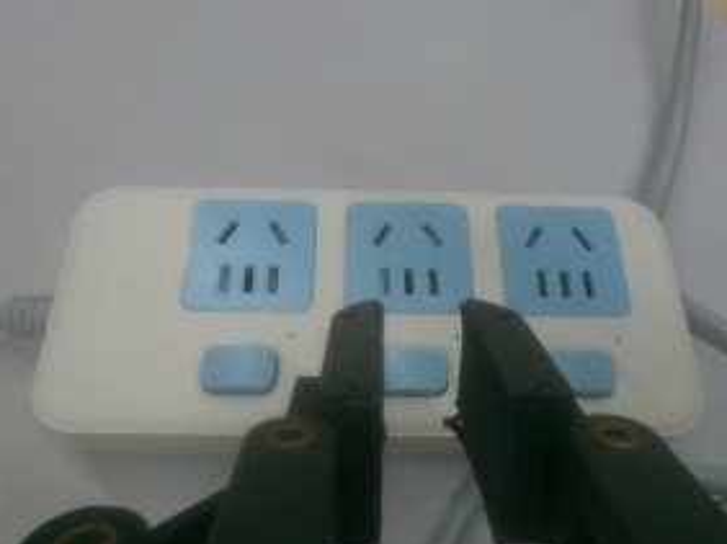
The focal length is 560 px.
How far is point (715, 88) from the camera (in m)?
0.221
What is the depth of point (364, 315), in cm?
10.0
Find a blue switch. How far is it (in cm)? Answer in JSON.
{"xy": [238, 369], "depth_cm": 13.5}
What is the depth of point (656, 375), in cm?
14.0
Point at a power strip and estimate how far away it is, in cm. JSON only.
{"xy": [212, 274], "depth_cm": 14.7}
